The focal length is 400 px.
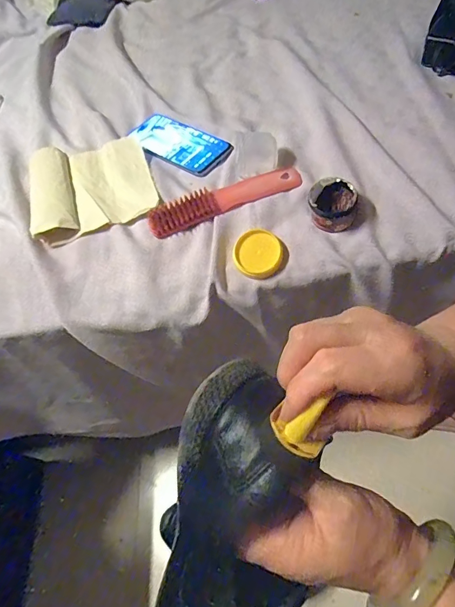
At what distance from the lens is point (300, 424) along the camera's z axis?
22.1 cm

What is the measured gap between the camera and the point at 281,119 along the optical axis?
0.545 meters

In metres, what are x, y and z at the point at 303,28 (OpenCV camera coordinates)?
(0.144, -0.529, 0.682)

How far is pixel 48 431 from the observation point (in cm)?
67.9

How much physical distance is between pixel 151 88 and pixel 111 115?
8.0cm

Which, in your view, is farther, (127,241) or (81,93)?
(81,93)

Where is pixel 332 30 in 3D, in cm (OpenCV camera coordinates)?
(19.1, -50.6, 65.2)

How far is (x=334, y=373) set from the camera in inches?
8.00

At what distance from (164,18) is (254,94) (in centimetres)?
40.9

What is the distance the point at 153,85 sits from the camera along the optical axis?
0.655m

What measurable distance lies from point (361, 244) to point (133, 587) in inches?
28.03

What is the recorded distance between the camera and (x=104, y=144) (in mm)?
568

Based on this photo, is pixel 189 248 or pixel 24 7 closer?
pixel 189 248

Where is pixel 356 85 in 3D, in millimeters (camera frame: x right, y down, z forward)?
(196, -333, 544)

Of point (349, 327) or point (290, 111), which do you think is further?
point (290, 111)

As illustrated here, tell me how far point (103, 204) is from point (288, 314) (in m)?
0.269

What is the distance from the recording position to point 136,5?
0.834 m

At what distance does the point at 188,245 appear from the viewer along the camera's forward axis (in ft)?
1.548

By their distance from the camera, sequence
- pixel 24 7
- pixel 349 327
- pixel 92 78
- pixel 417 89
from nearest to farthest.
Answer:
pixel 349 327 < pixel 417 89 < pixel 92 78 < pixel 24 7

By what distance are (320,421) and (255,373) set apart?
0.219 ft

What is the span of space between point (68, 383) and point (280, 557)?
42.3 centimetres

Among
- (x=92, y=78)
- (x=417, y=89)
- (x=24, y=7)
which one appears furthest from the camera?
(x=24, y=7)

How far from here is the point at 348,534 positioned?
0.762ft
